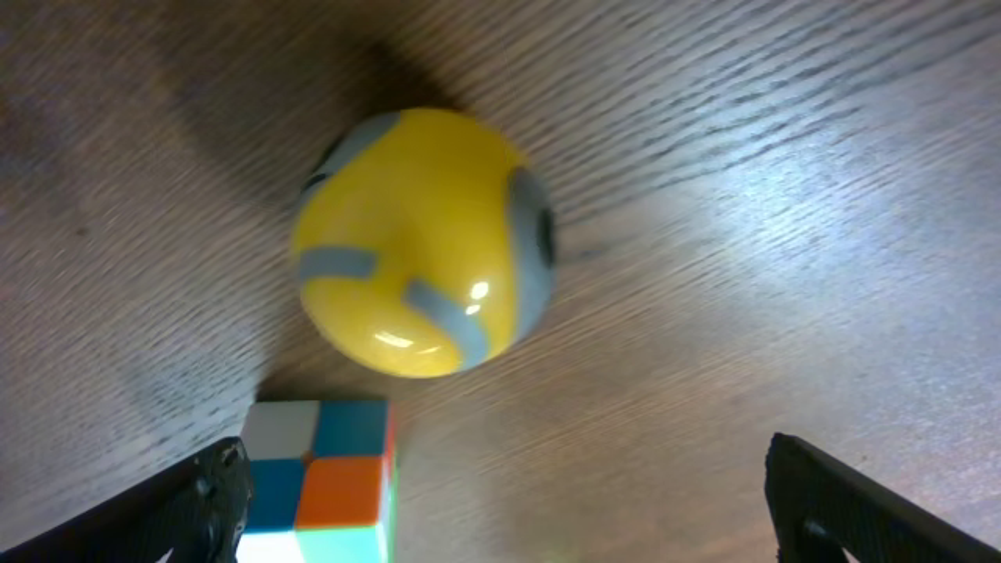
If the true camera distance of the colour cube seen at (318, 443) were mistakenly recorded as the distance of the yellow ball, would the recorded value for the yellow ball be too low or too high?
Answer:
too high
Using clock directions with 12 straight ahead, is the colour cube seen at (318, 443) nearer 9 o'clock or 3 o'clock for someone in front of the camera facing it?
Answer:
3 o'clock
